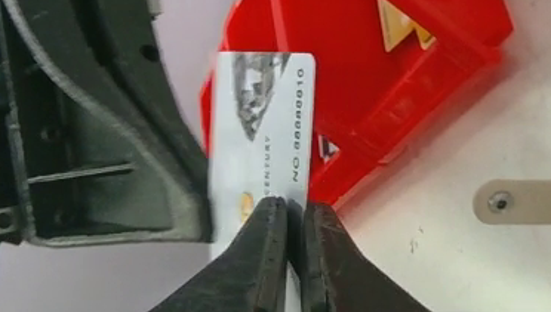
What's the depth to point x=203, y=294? Roughly 3.5in from the viewpoint.
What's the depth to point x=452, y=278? Roughly 14.6in from the viewpoint.
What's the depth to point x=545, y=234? Roughly 11.6in from the viewpoint.
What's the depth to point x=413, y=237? Roughly 16.2in from the viewpoint.
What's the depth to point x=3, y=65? Roughly 9.0in from the viewpoint.
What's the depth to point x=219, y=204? Roughly 7.1in from the viewpoint.
